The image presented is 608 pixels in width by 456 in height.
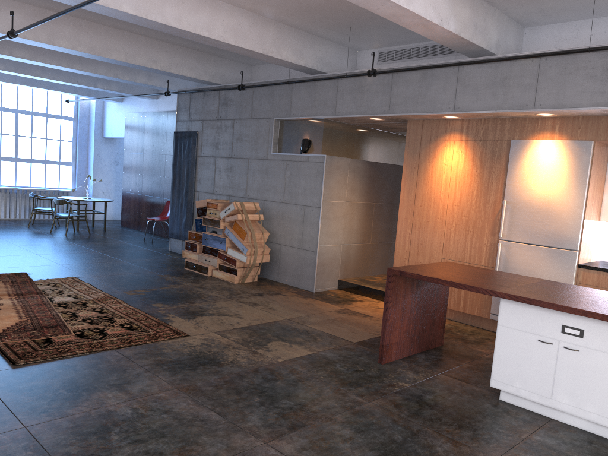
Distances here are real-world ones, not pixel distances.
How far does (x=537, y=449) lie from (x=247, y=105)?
7371 mm

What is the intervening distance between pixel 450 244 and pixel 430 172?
3.42 ft

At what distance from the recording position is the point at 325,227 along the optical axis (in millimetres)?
8240

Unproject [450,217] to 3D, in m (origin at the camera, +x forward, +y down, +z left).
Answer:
(7.13, -0.30, -1.69)

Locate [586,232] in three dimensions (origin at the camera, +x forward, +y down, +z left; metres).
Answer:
(6.06, -0.08, -3.00)

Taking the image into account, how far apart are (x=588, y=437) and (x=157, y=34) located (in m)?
8.49

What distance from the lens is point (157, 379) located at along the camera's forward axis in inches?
172

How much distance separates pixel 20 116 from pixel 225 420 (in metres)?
14.1

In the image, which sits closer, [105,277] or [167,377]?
[167,377]

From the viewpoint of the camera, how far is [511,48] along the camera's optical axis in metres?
6.75

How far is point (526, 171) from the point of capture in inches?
250

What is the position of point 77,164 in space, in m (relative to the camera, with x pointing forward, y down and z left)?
(15.69, -2.23, 7.43)

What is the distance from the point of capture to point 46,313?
583 centimetres

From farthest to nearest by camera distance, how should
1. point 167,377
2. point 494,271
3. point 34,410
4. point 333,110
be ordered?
point 333,110 > point 494,271 > point 167,377 > point 34,410

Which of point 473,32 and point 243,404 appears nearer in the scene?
point 243,404

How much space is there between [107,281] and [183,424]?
4.78 meters

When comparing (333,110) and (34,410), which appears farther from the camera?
(333,110)

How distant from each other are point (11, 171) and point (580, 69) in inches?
572

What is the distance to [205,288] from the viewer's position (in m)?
7.91

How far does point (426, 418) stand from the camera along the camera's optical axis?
4.04 m

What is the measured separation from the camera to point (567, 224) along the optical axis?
19.8ft

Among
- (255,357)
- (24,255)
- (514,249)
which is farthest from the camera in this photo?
(24,255)

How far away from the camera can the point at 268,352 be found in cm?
526
